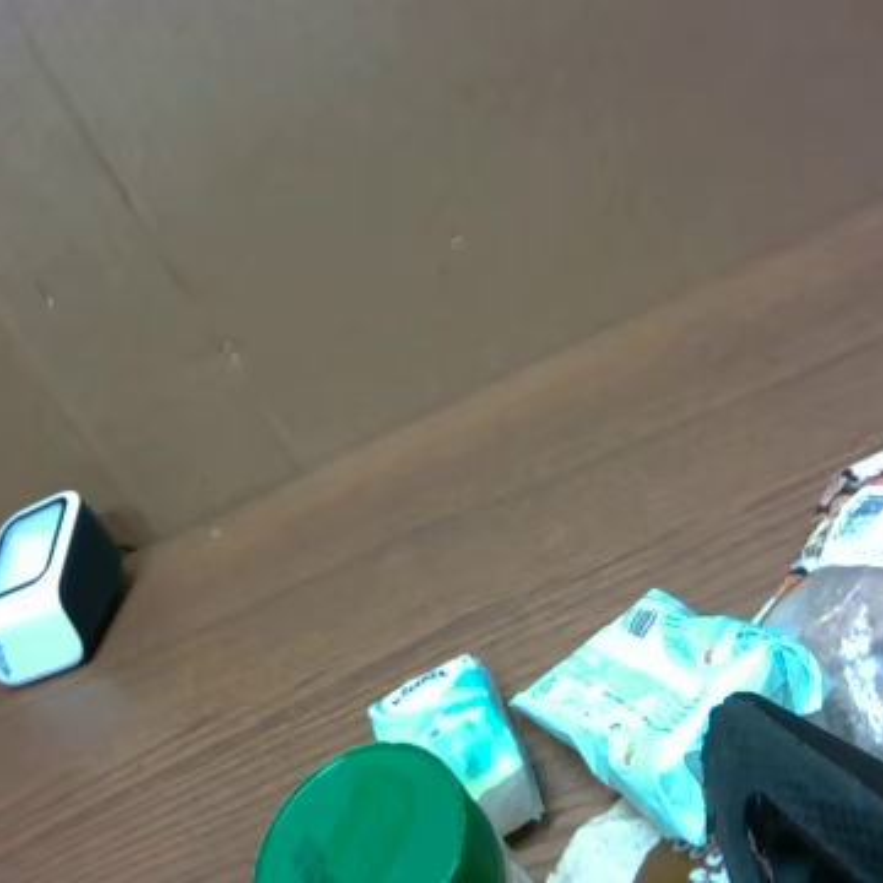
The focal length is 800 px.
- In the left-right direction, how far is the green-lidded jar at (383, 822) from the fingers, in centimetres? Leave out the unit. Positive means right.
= 1.5
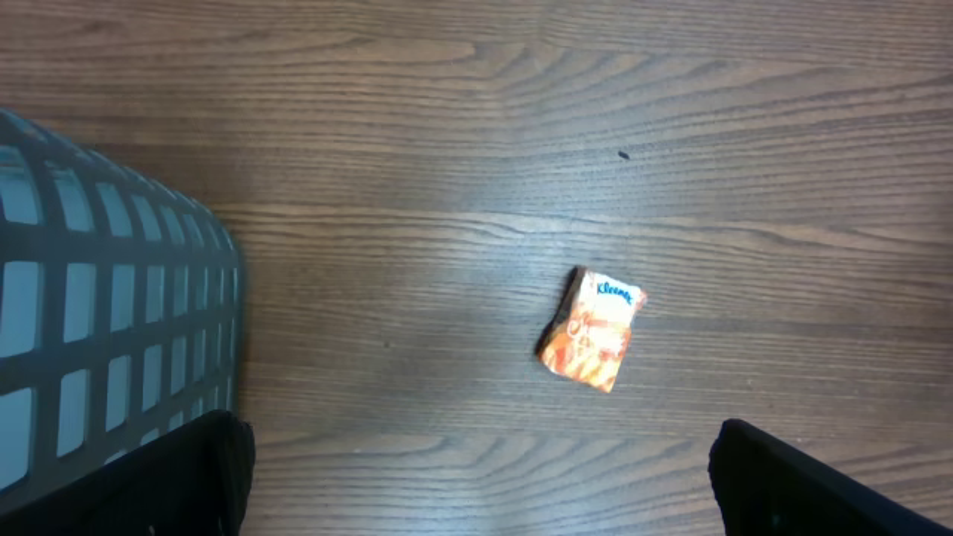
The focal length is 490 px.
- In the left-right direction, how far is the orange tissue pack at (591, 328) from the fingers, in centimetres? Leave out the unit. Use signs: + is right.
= 7.6
